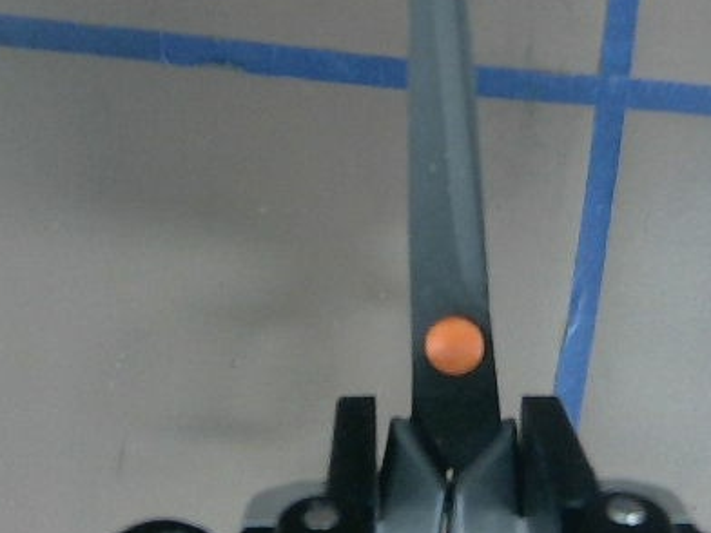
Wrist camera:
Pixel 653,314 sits 29 cm from the camera.
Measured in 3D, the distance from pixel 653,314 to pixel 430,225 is 16 cm.
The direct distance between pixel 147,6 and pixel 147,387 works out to 13 cm.
